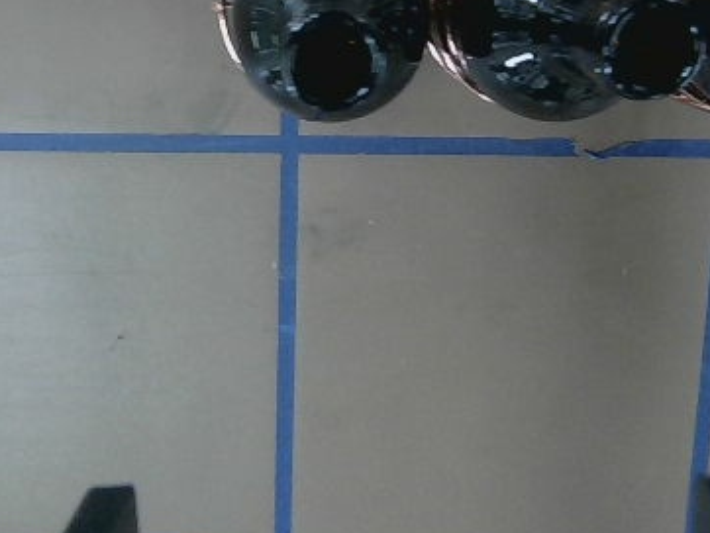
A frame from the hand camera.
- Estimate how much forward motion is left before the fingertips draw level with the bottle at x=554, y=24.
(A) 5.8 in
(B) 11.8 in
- A
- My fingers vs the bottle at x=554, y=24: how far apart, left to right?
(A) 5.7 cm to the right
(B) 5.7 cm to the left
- A
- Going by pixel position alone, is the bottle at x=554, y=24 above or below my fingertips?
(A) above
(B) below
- A
